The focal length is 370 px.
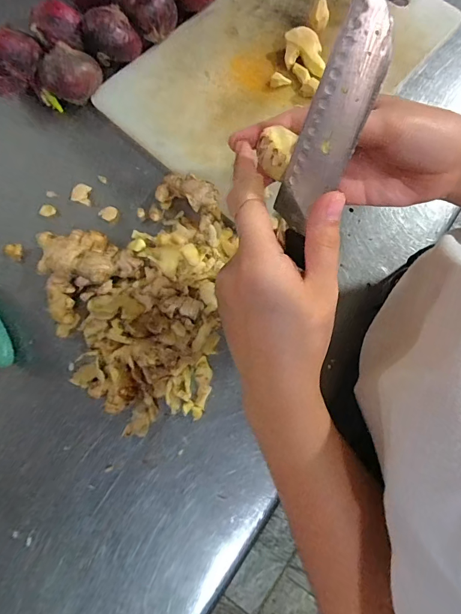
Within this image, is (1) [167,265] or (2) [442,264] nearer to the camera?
(2) [442,264]

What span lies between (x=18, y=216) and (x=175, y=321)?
20.9cm

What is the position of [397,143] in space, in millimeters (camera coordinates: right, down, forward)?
(95, -95, 191)

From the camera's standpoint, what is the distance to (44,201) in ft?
1.36

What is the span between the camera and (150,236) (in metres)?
0.39

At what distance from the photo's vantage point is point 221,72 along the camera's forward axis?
419 millimetres

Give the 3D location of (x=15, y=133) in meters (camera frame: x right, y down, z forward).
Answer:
(-0.229, -0.195, 0.435)

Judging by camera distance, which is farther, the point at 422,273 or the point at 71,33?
the point at 71,33

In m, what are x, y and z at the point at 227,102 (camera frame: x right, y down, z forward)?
(0.000, -0.236, 0.408)

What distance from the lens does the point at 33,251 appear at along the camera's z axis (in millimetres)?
401

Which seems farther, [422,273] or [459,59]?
[459,59]

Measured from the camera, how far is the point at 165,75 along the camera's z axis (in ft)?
1.39

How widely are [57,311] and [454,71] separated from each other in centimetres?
51.5

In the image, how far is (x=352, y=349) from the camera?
347 mm

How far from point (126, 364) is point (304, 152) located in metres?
0.24

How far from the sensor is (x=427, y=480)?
0.521 ft

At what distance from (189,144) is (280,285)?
279 mm

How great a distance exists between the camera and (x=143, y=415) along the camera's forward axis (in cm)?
35.4

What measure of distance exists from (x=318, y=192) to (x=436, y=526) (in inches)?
6.68

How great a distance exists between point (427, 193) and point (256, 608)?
4.336 ft

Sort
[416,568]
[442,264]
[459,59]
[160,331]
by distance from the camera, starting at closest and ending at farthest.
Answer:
[416,568] < [442,264] < [160,331] < [459,59]

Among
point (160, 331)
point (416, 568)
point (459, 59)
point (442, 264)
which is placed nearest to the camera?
point (416, 568)

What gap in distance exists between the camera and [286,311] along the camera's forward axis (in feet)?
0.64
